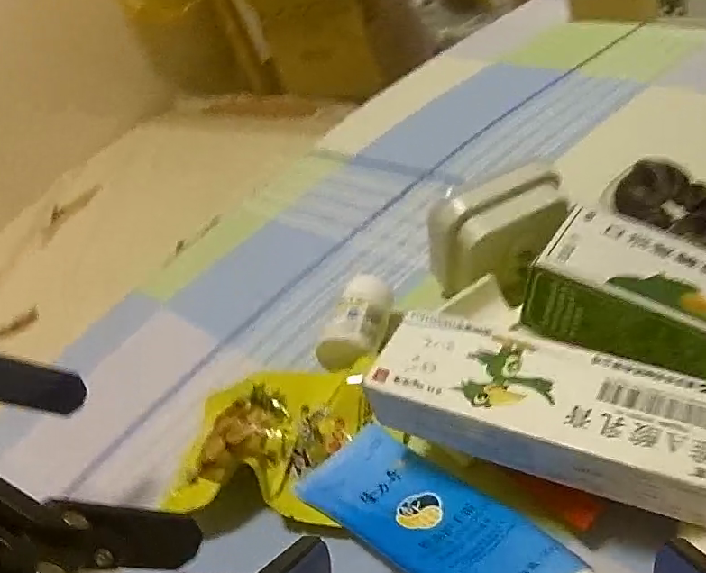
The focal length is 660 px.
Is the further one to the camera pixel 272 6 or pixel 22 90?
pixel 22 90

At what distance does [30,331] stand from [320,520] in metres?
1.007

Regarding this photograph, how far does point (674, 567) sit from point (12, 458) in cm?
36.7

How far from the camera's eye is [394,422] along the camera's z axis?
9.18 inches

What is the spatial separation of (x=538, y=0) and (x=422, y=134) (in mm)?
303

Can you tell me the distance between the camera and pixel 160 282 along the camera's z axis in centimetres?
44.4

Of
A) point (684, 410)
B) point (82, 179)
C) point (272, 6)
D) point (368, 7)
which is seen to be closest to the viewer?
point (684, 410)

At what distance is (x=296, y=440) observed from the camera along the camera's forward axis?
26.8 centimetres

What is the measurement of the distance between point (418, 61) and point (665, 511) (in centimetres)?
125.4

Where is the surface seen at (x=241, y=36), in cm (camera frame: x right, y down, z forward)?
(-26.2, -55.0, 140.7)

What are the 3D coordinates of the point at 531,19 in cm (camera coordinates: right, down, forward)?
(16.5, -27.3, 62.5)

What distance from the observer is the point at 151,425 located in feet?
1.092

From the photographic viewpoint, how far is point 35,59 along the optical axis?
4.814 ft

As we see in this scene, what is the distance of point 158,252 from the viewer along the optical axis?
1101 millimetres

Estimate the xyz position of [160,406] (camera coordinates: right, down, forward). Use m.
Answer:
(-0.103, 0.060, 0.342)

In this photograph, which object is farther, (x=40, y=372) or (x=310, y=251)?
(x=310, y=251)

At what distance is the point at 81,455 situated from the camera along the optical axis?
1.097 feet

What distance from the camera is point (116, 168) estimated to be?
1.511m

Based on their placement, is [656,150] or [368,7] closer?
[656,150]

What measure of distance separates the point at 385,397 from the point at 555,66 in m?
0.400

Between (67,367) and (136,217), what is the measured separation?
2.940 ft

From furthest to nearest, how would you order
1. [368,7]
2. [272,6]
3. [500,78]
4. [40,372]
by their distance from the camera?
[272,6], [368,7], [500,78], [40,372]

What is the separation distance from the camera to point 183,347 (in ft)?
1.230
